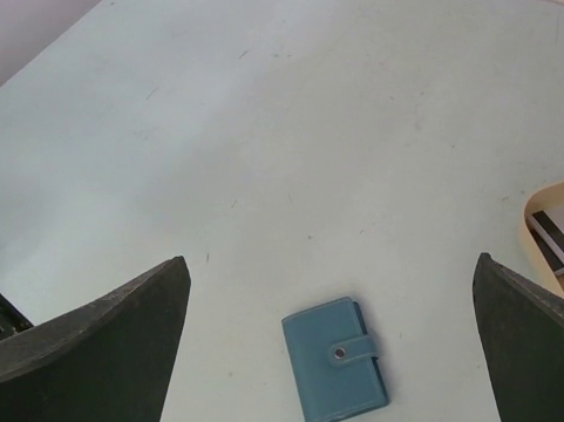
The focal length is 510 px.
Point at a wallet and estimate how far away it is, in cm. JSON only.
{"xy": [328, 340], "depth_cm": 46.9}
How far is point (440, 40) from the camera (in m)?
0.67
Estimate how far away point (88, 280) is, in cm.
57.3
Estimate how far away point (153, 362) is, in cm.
11.8
